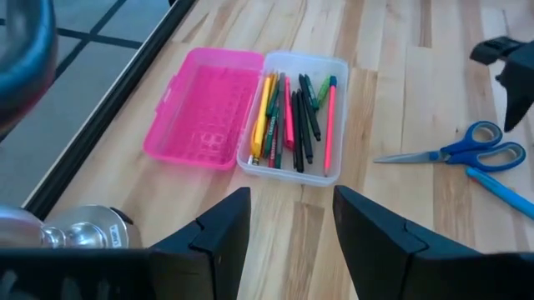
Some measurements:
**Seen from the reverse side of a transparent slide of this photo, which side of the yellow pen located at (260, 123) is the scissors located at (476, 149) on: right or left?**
left

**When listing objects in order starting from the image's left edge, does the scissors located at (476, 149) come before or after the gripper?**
after

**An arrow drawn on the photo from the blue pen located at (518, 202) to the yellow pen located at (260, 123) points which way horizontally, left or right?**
left

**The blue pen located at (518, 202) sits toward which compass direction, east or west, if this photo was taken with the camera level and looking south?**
west

